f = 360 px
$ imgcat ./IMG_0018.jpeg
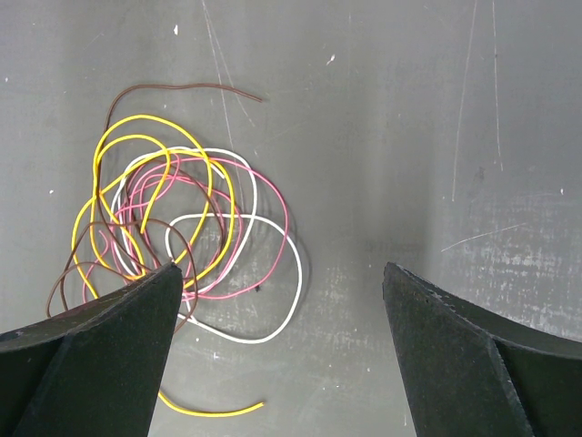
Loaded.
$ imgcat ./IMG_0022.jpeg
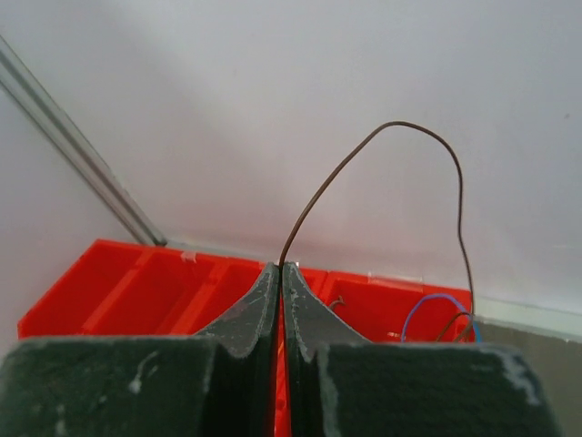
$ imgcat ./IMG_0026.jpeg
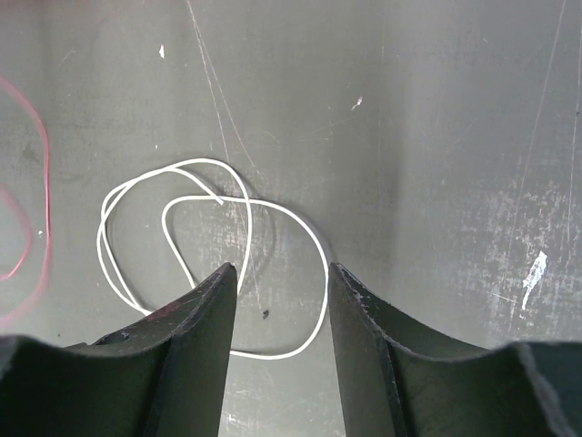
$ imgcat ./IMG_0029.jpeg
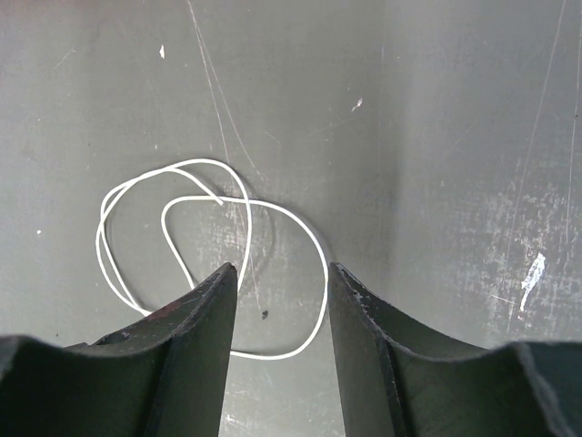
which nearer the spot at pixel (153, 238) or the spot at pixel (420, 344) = spot at pixel (420, 344)
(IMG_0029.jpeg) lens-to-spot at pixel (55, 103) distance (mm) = 228
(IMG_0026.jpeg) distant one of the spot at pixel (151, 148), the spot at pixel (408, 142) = spot at pixel (151, 148)
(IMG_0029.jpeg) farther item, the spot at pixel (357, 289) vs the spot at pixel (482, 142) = spot at pixel (482, 142)
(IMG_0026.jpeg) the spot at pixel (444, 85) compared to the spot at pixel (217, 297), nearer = spot at pixel (217, 297)
